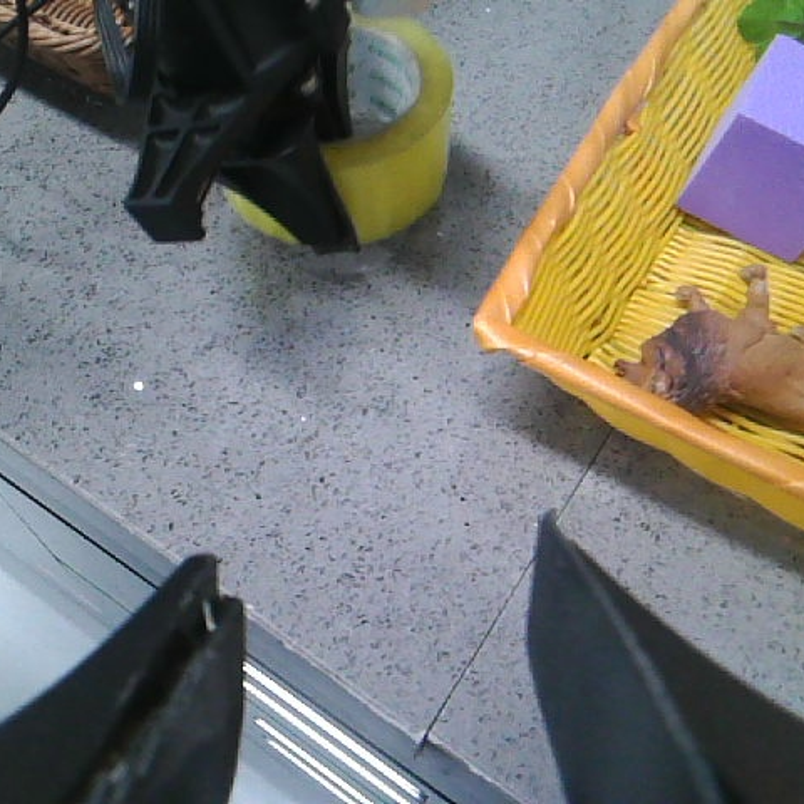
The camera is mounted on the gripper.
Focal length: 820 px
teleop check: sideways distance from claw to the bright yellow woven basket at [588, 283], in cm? right: 8.6
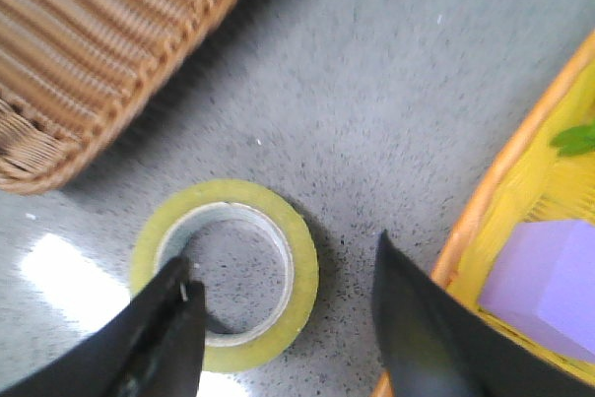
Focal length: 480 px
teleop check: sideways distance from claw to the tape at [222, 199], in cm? left: 3.7
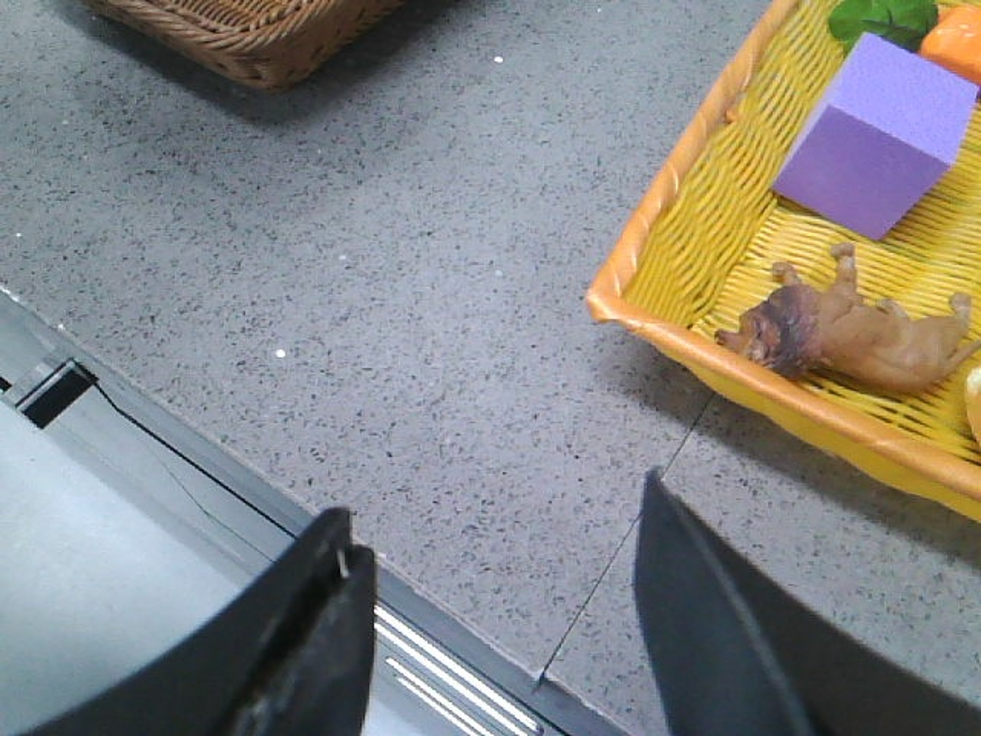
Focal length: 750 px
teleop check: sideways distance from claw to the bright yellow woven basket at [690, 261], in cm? right: 8.6
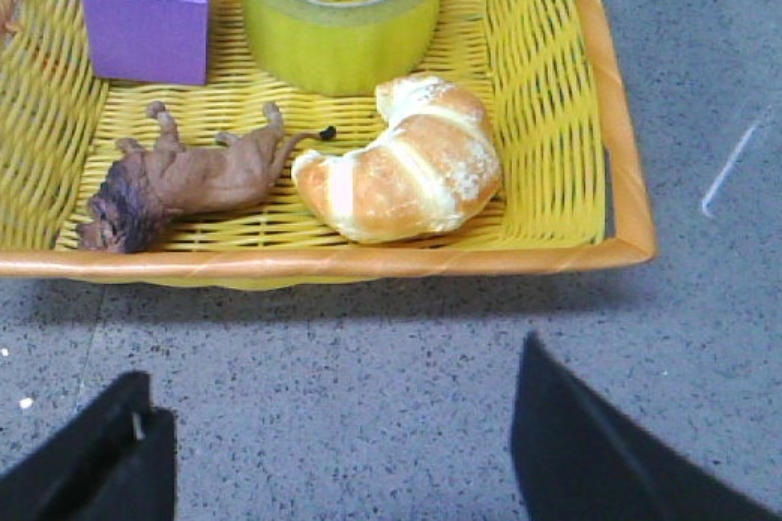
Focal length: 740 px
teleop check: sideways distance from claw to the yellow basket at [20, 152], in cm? left: 14.2
